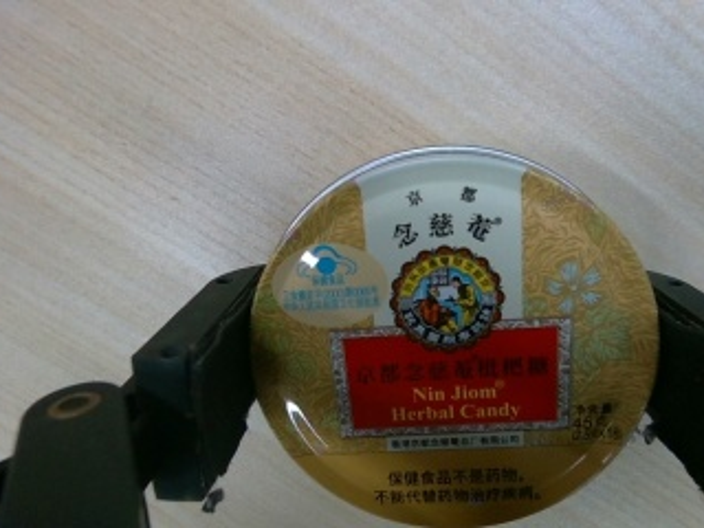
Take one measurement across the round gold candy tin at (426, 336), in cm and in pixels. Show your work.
Real size: about 6.0 cm
Endpoints: (254, 336), (656, 336)
Size in pixels = 656 - 254 = 402 px
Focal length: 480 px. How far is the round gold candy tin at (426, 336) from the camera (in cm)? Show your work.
Distance = focal length * real size / size in pixels = 480 * 6.0 / 402 = 7.2 cm
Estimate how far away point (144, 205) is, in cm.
10.1
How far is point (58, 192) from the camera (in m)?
0.102
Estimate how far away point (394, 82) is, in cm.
9.2
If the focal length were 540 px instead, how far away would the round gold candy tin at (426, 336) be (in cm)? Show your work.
Distance = focal length * real size / size in pixels = 540 * 6.0 / 402 = 8.1 cm
